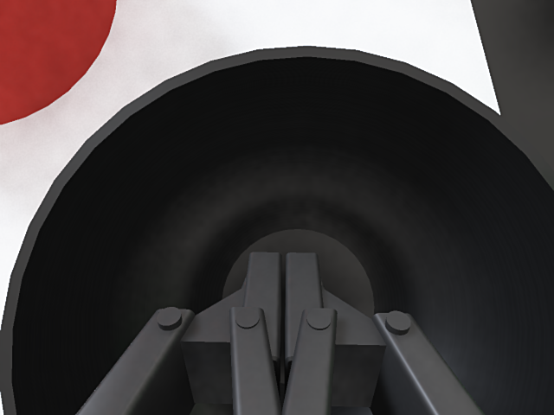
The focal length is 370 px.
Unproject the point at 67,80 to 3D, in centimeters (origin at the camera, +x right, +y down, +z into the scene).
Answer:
(-8.4, -5.1, 15.0)

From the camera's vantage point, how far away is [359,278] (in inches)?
5.46

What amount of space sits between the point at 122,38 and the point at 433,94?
129 millimetres

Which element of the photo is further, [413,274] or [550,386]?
[413,274]

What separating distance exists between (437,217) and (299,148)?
0.05 m

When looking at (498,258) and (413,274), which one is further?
(413,274)

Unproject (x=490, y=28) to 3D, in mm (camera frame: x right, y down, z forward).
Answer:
(88, -74, 155)

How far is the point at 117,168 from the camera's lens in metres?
0.10

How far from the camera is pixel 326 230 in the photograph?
0.14 metres

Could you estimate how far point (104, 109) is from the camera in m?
0.15

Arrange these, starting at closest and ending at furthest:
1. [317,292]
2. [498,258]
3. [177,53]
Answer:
1. [317,292]
2. [498,258]
3. [177,53]

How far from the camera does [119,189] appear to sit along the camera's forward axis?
0.11 m

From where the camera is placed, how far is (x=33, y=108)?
151 millimetres

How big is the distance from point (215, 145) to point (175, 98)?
0.03m

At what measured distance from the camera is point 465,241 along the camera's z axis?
0.391ft

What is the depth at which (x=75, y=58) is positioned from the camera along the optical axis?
146 millimetres

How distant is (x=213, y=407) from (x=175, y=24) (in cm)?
15.0

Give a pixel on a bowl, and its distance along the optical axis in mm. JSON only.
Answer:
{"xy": [285, 181], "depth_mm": 137}
